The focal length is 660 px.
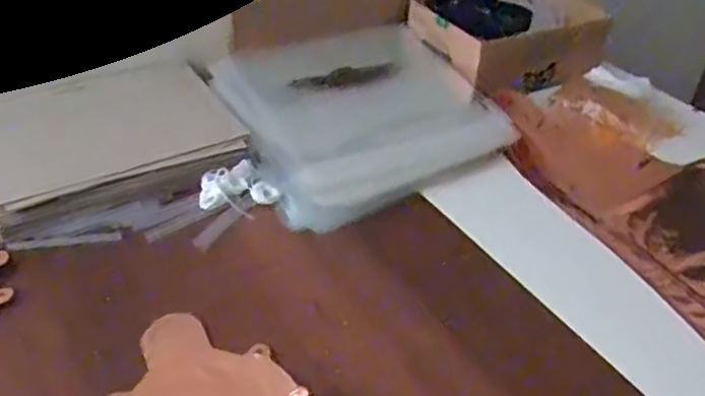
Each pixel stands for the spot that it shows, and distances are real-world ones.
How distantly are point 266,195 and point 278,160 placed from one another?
0.033 m

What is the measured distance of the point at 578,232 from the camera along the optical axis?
515 millimetres

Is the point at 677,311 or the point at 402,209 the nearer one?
the point at 677,311

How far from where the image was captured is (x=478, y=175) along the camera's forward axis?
0.563 metres

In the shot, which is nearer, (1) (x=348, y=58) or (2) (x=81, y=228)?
(2) (x=81, y=228)

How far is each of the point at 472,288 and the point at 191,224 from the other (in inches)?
8.67

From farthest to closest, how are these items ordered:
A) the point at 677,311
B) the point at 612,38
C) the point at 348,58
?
1. the point at 612,38
2. the point at 348,58
3. the point at 677,311

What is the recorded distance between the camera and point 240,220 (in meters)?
0.519

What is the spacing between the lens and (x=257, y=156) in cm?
54.7

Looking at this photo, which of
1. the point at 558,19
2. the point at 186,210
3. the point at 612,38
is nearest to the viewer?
the point at 186,210

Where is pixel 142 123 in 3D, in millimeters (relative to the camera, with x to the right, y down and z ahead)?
(-182, -65, 569)

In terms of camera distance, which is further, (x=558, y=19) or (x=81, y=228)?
(x=558, y=19)

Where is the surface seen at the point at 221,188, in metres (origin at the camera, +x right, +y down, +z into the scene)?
(-0.105, -0.008, 0.526)

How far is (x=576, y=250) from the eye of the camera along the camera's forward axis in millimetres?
512

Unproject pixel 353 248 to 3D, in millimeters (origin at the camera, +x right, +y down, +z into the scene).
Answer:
(0, 38, 502)

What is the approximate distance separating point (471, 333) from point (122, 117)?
0.351m

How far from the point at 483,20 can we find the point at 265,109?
0.261 m

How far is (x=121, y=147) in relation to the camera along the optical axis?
1.802 feet

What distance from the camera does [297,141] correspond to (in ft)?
1.809

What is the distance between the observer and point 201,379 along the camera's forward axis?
394mm

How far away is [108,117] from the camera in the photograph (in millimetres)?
573

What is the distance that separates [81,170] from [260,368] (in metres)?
0.242

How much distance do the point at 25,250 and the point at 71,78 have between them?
0.222m
